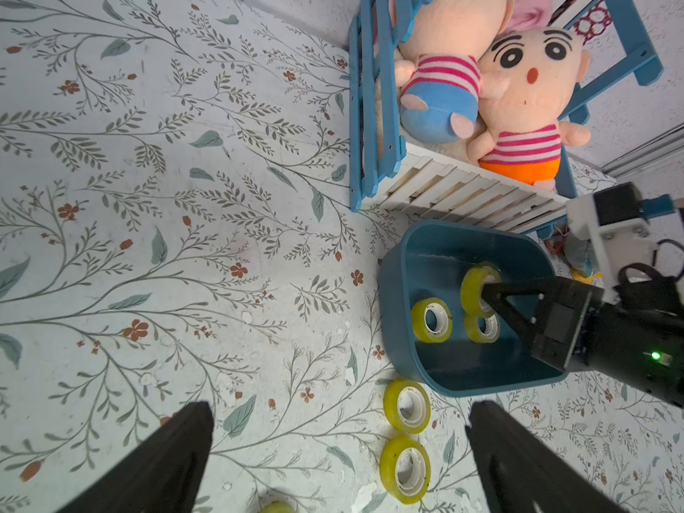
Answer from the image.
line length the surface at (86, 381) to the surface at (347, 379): 211 mm.
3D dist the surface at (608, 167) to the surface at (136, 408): 1054 mm.
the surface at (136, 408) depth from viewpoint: 222 mm.
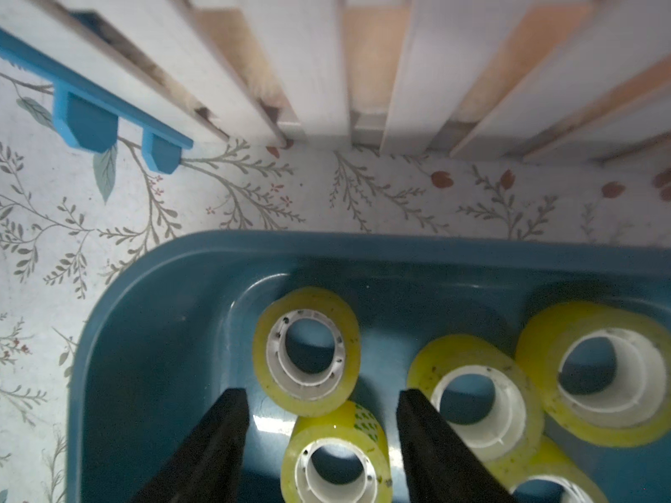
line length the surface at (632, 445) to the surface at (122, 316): 183 mm.
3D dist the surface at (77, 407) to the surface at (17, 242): 146 mm.
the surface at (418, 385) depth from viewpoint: 122 mm.
